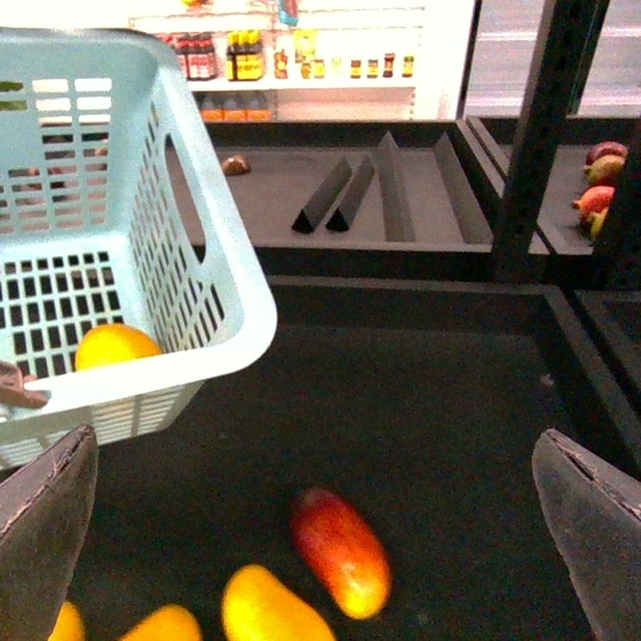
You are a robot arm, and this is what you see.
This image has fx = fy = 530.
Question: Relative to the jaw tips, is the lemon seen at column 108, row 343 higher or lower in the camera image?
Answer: higher

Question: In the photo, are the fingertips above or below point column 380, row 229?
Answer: below

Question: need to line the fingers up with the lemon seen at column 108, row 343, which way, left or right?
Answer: left

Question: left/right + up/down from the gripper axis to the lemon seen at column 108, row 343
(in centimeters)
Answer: left 12.9; down 13.8

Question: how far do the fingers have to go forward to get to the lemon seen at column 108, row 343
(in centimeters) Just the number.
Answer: 25.8

